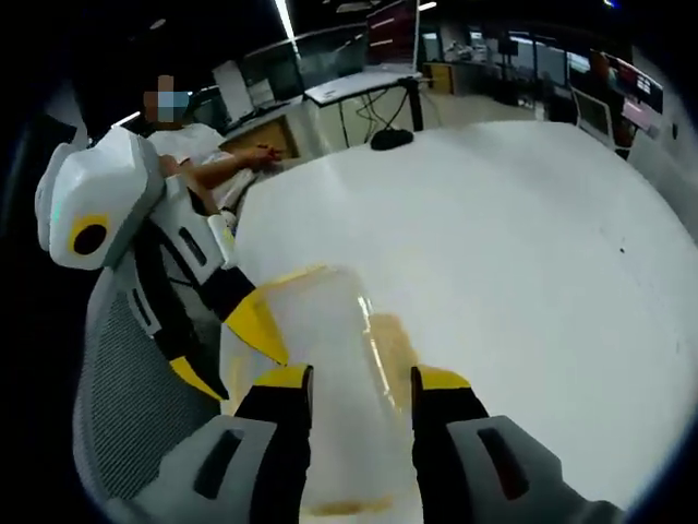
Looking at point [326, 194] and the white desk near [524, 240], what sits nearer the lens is the white desk near [524, 240].
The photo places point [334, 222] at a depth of 0.329 m.
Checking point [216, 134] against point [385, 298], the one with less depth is point [385, 298].
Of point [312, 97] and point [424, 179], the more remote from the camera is point [312, 97].
